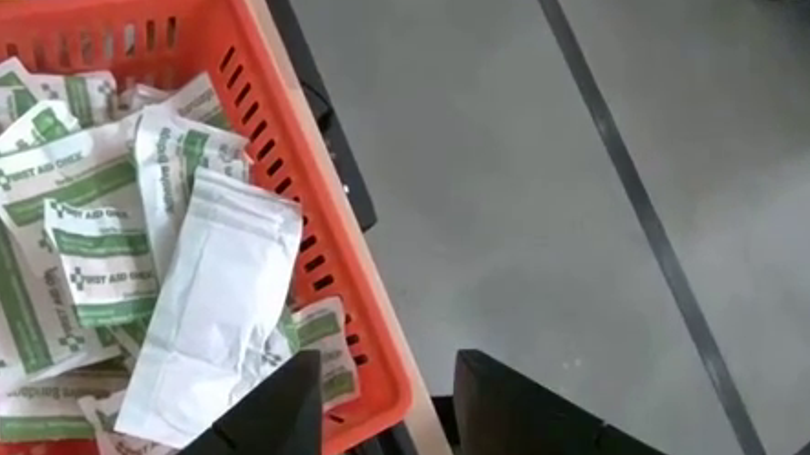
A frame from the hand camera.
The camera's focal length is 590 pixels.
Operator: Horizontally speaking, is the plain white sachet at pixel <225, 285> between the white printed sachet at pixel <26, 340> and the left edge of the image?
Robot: no
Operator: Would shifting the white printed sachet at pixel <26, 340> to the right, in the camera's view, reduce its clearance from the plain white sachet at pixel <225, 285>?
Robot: yes
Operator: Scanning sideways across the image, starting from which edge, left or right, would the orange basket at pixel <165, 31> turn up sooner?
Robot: left
